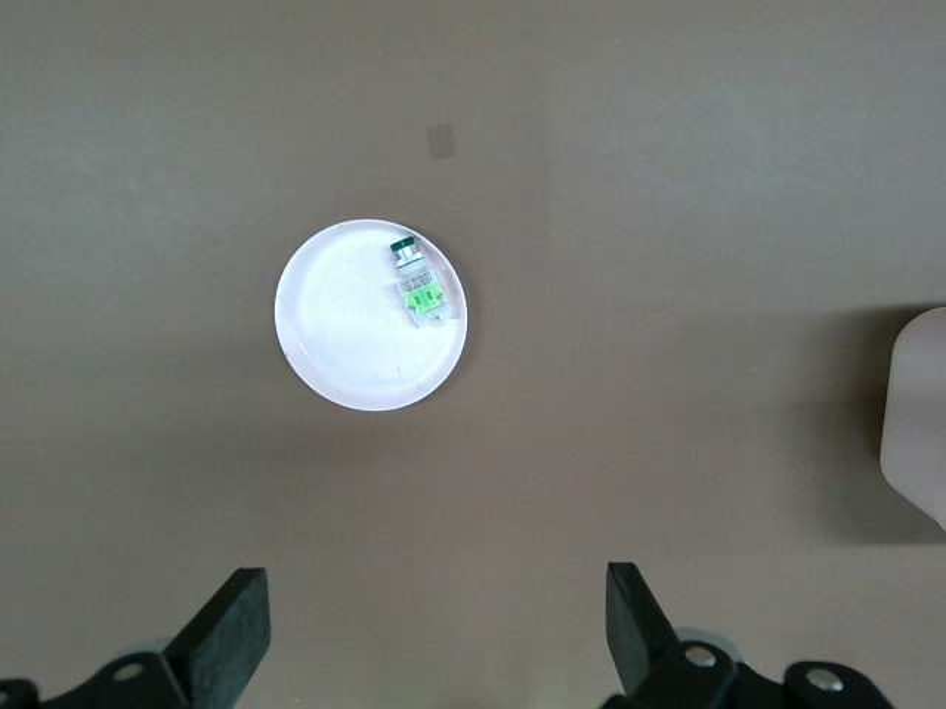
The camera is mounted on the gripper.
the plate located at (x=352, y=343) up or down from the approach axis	up
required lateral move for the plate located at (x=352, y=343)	left
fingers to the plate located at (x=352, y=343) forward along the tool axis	406 mm
